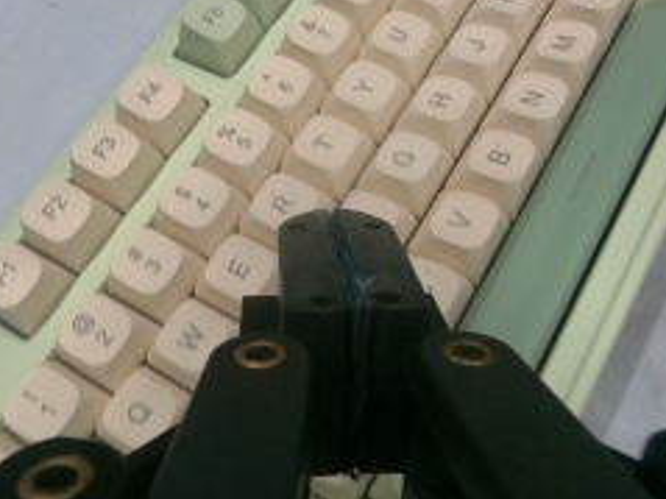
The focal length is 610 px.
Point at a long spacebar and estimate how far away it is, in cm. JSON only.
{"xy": [525, 294], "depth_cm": 12.6}
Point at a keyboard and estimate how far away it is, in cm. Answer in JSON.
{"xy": [477, 101], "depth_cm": 14.7}
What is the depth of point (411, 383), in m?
0.083
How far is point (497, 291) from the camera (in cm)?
12.7
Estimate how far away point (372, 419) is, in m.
0.088
